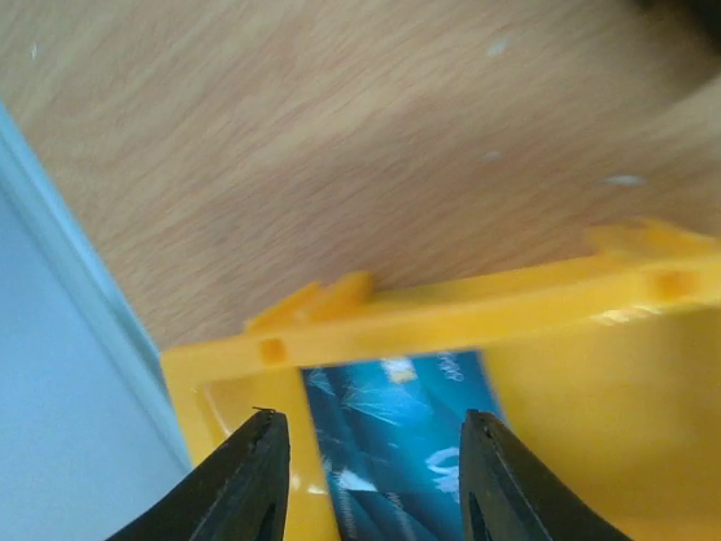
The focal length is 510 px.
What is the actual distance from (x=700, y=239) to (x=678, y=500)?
3.71 inches

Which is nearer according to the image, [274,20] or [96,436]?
[274,20]

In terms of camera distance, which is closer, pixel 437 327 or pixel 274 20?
pixel 437 327

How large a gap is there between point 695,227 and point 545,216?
1.83 inches

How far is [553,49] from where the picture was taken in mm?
162

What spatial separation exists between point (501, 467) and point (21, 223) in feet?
1.023

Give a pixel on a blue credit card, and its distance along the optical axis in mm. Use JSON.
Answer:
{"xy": [394, 450], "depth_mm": 177}

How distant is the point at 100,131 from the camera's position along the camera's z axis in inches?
8.62

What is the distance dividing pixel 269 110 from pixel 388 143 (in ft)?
0.161

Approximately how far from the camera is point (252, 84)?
0.194 m

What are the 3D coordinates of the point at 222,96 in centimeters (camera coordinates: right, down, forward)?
(-5.4, -6.8, 19.9)

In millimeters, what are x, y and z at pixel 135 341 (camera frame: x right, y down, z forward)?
(-112, 35, 254)

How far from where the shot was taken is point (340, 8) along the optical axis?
17.9cm

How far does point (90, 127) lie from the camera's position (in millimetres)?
220

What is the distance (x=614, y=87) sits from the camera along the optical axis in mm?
159

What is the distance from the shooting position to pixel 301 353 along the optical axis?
124 millimetres

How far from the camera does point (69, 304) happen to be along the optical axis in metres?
0.292

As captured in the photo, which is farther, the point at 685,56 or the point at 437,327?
the point at 685,56
